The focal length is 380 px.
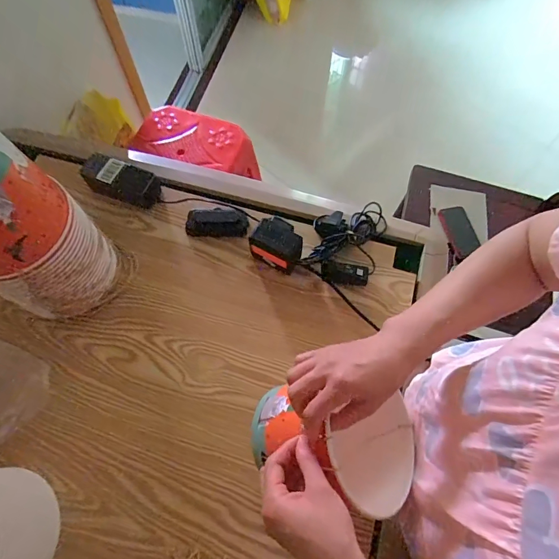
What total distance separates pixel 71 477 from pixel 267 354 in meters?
0.32

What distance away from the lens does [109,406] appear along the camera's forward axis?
0.56 meters

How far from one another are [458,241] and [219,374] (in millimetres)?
777

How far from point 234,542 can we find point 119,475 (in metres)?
0.18

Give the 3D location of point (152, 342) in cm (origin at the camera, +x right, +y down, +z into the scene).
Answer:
(-20.2, 10.0, 60.5)

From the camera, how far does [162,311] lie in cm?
62.6

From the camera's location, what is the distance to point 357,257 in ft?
2.12

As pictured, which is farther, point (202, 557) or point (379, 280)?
point (379, 280)

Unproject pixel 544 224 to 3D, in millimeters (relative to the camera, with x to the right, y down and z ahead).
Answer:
(280, -58, 401)

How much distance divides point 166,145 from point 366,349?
2.792ft

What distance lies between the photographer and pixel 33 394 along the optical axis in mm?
552

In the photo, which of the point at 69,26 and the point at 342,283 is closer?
the point at 342,283

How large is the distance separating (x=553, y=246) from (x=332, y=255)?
34.0 cm

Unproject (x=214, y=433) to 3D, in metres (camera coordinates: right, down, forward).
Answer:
(-0.094, 0.223, 0.548)

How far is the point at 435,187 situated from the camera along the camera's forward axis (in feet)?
3.69

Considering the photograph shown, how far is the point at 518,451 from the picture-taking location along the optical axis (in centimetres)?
28.2

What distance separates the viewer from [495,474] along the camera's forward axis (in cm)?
30.6

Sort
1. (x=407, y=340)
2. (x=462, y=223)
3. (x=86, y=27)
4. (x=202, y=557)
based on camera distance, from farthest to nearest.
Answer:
(x=86, y=27) → (x=462, y=223) → (x=202, y=557) → (x=407, y=340)

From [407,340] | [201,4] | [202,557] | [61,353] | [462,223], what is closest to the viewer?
[407,340]

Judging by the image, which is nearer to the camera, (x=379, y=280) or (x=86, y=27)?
(x=379, y=280)

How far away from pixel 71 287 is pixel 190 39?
188.3 cm

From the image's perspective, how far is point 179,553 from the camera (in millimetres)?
482

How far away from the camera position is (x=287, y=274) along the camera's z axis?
647 mm
